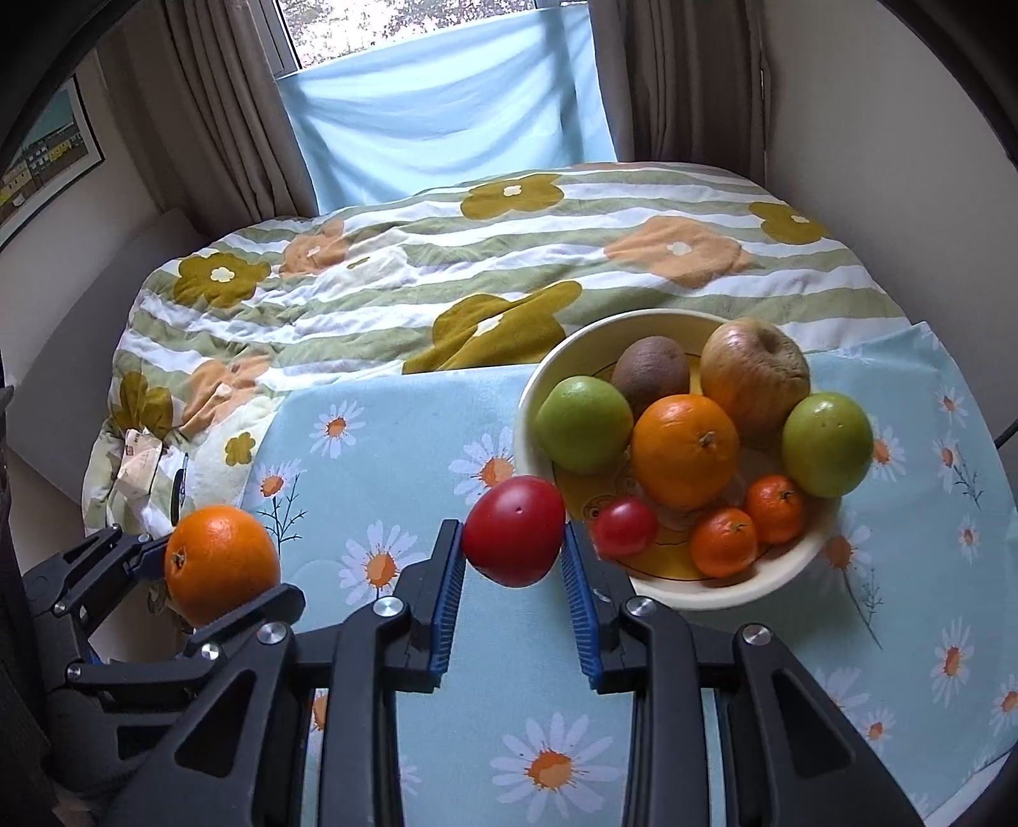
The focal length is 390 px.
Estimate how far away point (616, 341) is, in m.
0.263
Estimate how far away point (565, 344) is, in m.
0.251
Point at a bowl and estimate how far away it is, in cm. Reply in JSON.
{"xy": [662, 572], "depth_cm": 18.4}
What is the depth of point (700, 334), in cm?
24.9
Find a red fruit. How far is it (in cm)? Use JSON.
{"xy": [514, 529], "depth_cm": 10.7}
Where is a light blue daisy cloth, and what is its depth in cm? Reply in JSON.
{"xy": [443, 443], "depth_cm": 27.0}
